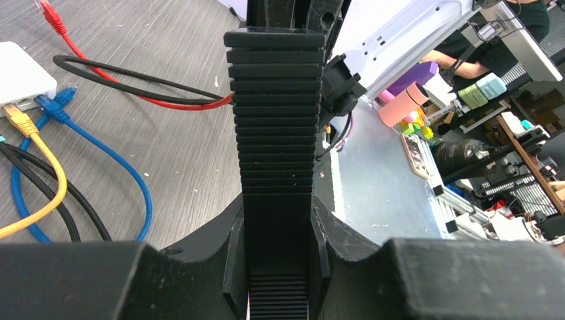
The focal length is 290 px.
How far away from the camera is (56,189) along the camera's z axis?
0.279m

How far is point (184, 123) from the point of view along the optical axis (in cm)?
42.0

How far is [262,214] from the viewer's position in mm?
102

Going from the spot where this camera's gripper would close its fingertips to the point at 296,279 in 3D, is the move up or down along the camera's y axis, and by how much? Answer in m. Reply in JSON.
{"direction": "down", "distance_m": 0.028}

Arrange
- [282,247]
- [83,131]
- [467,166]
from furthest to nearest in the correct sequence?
[467,166]
[83,131]
[282,247]

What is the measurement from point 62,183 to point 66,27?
258mm

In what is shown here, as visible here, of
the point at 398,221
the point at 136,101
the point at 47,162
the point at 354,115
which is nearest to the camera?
the point at 47,162

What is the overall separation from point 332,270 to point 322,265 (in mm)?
11

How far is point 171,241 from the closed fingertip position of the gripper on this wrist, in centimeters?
22.0

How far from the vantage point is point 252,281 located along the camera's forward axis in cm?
11.3

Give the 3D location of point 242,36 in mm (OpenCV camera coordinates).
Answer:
(-11, -34, 78)

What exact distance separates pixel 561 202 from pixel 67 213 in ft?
10.823

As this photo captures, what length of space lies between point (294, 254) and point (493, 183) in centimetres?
449.3

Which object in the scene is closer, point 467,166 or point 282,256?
point 282,256

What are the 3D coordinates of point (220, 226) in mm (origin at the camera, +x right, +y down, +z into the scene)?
(-20, 22, 94)

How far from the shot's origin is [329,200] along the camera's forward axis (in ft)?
1.697

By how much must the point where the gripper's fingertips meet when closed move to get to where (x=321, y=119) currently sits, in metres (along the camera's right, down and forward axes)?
(0.080, -0.099, 0.421)

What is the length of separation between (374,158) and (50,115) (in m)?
0.630

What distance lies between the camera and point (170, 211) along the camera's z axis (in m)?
0.338

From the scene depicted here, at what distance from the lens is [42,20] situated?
0.371 m

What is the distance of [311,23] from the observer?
7.15 inches

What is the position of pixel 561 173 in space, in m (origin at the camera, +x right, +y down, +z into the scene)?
(2.630, 0.119, 2.687)

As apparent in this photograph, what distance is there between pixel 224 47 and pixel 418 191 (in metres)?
0.602

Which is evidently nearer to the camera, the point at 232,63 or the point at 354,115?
the point at 232,63

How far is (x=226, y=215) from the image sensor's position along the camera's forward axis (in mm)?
106

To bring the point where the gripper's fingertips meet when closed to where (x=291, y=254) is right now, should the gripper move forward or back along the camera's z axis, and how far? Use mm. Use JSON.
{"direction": "back", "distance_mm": 41}
